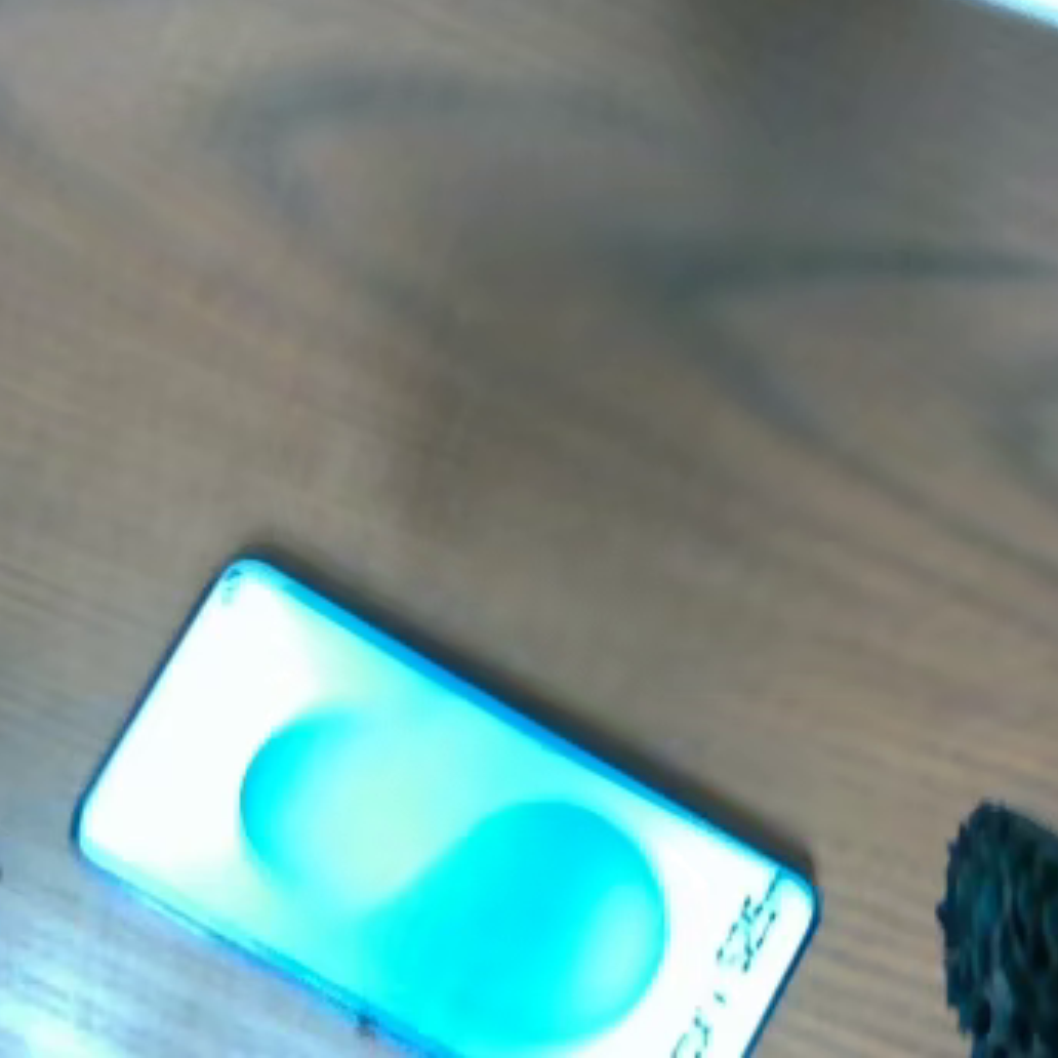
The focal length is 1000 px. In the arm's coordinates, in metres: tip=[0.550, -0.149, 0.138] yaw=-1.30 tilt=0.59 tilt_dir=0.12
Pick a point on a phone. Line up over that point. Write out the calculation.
Phone: at (333, 801)
Going straight down, the gripper lands at: (411, 730)
Gap right in the image ~ -0.017 m
Gap up in the image ~ -0.015 m
Image right, in the arm's axes = (cos(yaw), sin(yaw)) = (cos(-1.30), sin(-1.30)) = (0.267, -0.964)
Image up, in the arm's axes = (-sin(yaw), cos(yaw)) = (0.964, 0.267)
Move = gap right * image right + gap up * image up = -0.017 * (0.267, -0.964) + (-0.015) * (0.964, 0.267) = (-0.019, 0.012) m
New position = tip + move = (0.550, -0.149) + (-0.019, 0.012) = (0.531, -0.137) m
Length of the move = sqrt((-0.019)**2 + 0.012**2) = 0.022 m
Lined up before the move (within 0.02 m)? 0.022 >= 0.02, so no
